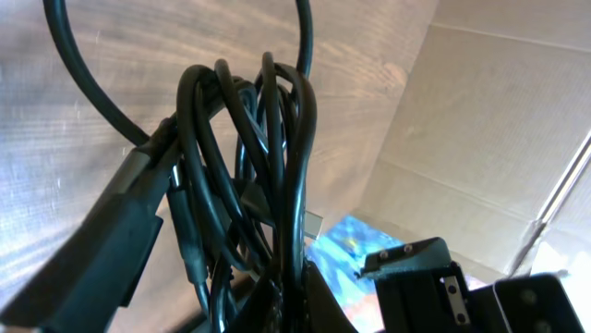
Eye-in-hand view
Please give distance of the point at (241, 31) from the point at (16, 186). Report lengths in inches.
Looks like 7.5 in.
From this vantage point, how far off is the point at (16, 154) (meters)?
Maybe 0.161 m.
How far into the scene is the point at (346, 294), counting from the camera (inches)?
About 42.0 in.
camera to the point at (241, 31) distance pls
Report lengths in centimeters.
Around 25.7 cm.
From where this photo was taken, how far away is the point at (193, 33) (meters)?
Roughly 0.219 m.
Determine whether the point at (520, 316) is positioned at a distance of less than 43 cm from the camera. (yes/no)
yes
